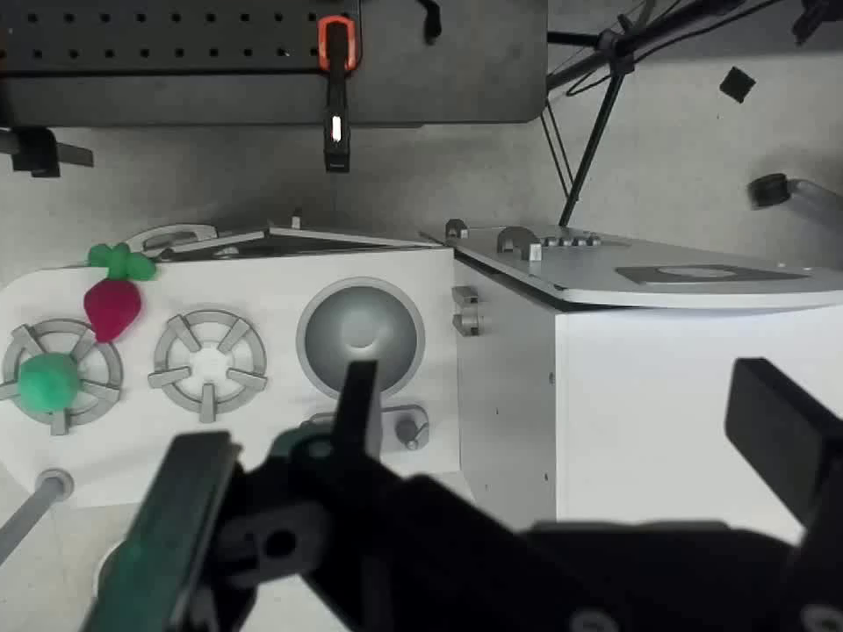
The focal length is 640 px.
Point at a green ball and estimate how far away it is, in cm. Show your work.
Position in the image: (46, 374)
Endpoints: (42, 354), (53, 410)
Apparent size = sqrt((53 - 42)**2 + (410 - 354)**2) = 57 px
True size ~ 6.4 cm
Depth = focal length * true size / apparent size = 640 * 6.4 / 57 = 71.9 cm
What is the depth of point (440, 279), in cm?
81.8
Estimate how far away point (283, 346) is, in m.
0.803
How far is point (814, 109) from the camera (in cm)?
132.4
